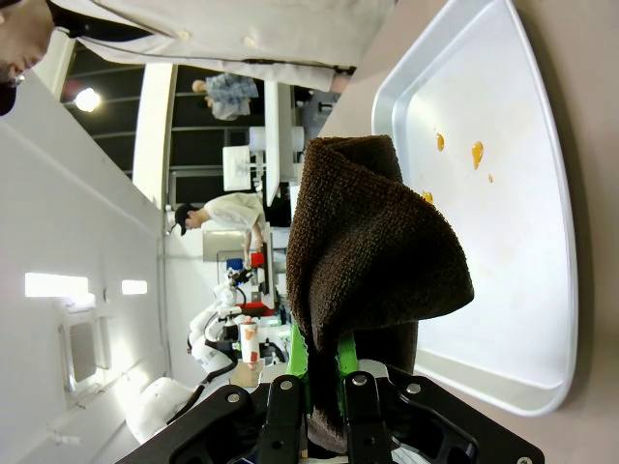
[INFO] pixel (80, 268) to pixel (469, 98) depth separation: 94.2 inches
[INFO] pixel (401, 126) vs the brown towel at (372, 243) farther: pixel (401, 126)
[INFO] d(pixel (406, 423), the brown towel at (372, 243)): 2.3 inches
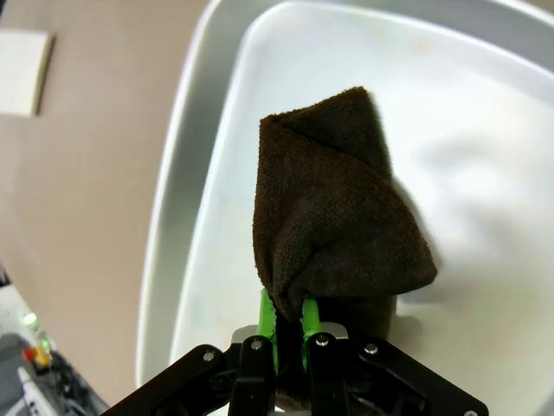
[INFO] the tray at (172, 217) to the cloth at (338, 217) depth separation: 2.4 inches
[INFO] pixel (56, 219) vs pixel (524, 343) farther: pixel (56, 219)
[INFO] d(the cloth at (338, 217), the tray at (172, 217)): 4.2 inches
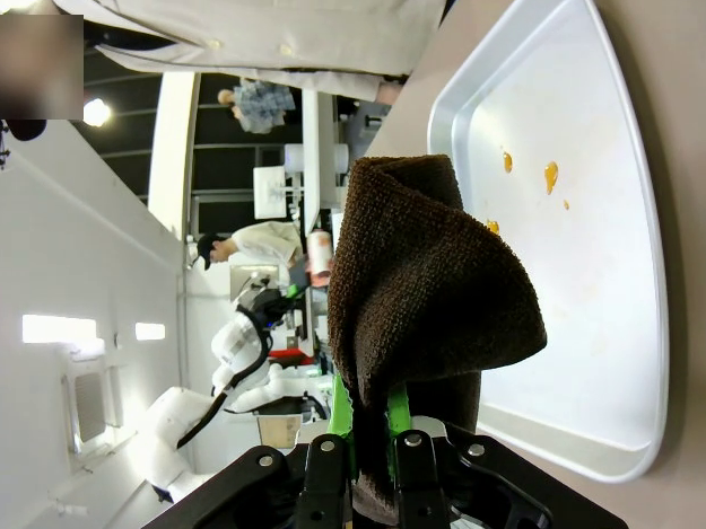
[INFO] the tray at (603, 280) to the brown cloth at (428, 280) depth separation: 5.2 inches
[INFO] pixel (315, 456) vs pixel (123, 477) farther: pixel (123, 477)
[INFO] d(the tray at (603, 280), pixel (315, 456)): 9.3 inches
